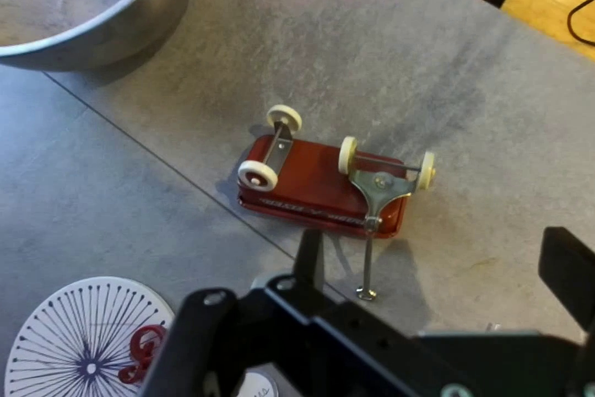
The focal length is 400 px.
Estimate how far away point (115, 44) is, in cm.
23.5
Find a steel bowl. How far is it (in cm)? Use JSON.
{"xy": [110, 52], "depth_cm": 24.0}
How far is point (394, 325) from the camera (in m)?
0.234
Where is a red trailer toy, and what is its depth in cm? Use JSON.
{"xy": [317, 173], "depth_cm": 23.2}
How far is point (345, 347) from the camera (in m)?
0.085
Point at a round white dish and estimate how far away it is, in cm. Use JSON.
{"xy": [61, 342], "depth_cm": 23.3}
